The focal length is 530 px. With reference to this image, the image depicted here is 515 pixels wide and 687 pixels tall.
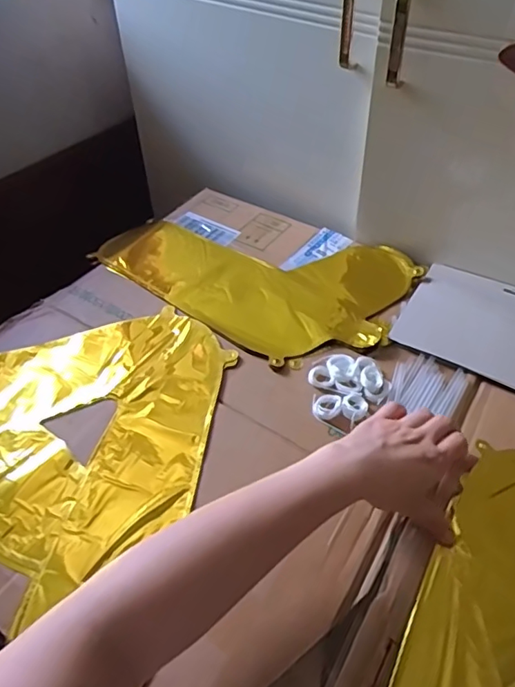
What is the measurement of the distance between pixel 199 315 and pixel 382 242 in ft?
0.91

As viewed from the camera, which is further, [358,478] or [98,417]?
[98,417]

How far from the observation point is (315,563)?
451 mm

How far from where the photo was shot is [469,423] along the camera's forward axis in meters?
0.54

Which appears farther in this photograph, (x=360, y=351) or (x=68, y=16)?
(x=68, y=16)

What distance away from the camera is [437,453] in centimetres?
45.6

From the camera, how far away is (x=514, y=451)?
1.686 feet

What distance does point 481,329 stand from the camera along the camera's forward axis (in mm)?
616

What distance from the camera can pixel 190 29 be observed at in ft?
2.82

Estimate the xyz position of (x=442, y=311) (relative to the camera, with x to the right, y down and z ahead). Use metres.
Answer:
(0.223, -0.042, 0.636)

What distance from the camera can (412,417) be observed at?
48.4cm

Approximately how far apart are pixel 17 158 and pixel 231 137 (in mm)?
419

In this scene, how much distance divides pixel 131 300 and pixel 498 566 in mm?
475

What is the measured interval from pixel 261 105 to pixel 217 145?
0.12 metres

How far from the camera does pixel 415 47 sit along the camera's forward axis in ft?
1.79

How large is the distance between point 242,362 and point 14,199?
0.64 metres

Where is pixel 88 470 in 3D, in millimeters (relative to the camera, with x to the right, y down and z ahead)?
(-155, 114, 511)

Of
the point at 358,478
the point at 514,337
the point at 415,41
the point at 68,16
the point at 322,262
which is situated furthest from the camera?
the point at 68,16

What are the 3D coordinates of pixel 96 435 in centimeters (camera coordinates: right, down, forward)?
(-15.5, 8.6, 53.5)

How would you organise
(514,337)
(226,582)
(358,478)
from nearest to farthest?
1. (226,582)
2. (358,478)
3. (514,337)

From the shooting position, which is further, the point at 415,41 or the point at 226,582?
the point at 415,41

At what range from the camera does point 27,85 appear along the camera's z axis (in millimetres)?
950

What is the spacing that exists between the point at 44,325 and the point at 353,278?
1.260ft
